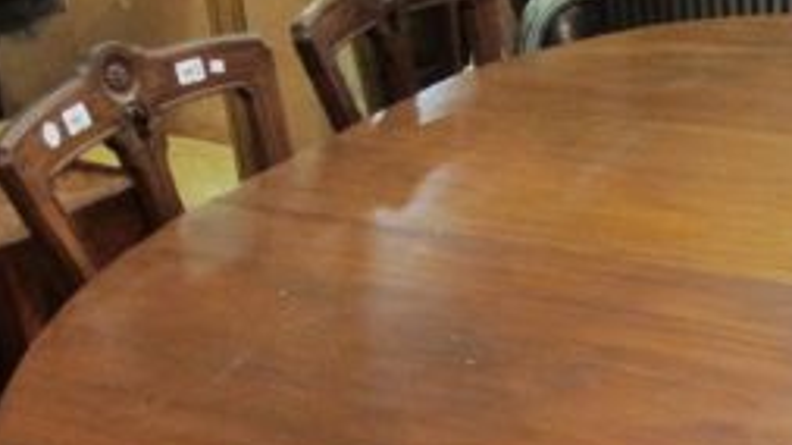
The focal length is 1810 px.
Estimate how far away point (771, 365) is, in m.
1.523
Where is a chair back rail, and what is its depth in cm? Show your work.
Pixel: (133, 130)
Opposite edges: (7, 192), (270, 57)
Span in the image = √((270 − 7)² + (192 − 57)²) = 296 px
True span ≈ 30.9 cm
Depth = focal length × true span ÷ span in the image = 1810 × 30.9 ÷ 296 = 188.9 cm
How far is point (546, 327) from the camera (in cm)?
159.7
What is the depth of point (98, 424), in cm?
146.6
